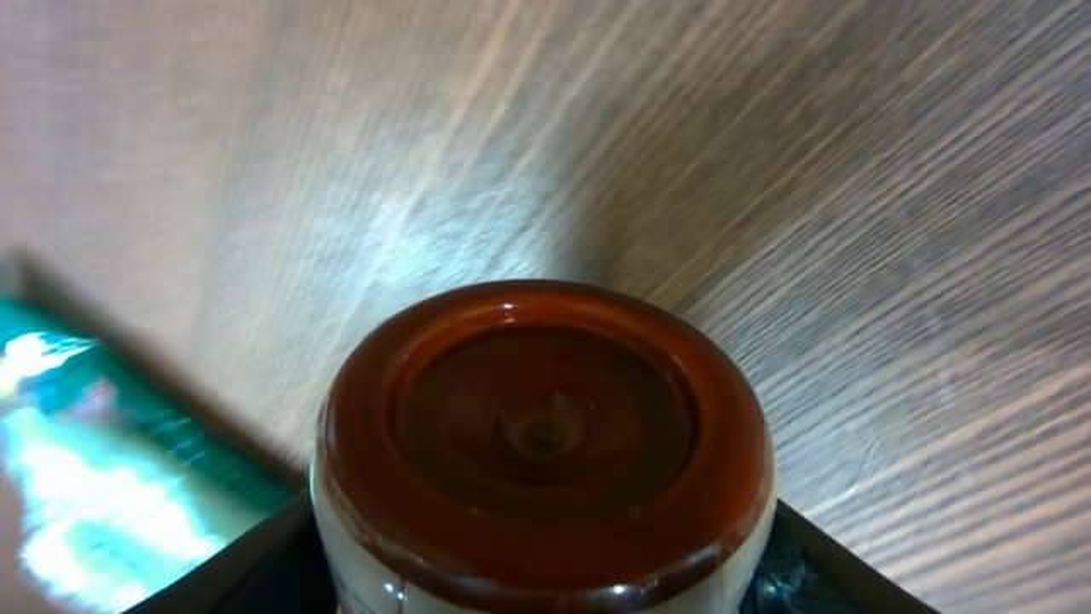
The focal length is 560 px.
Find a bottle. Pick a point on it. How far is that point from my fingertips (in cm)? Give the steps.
Where the fingertips would meet: at (539, 508), depth: about 9.5 cm
Bottle: at (542, 471), depth: about 7.6 cm
Forward = object depth - fingertip depth = 7.6 - 9.5 = -1.9 cm
Right of the fingertips: about 0.1 cm
Down from the fingertips: about -1.2 cm
Total distance = sqrt(forward^2 + right^2 + down^2) = sqrt((-1.9)^2 + 0.1^2 + (-1.2)^2) = 2.2 cm
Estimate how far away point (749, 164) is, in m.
0.107
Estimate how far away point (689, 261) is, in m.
0.120
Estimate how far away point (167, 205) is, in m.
0.171
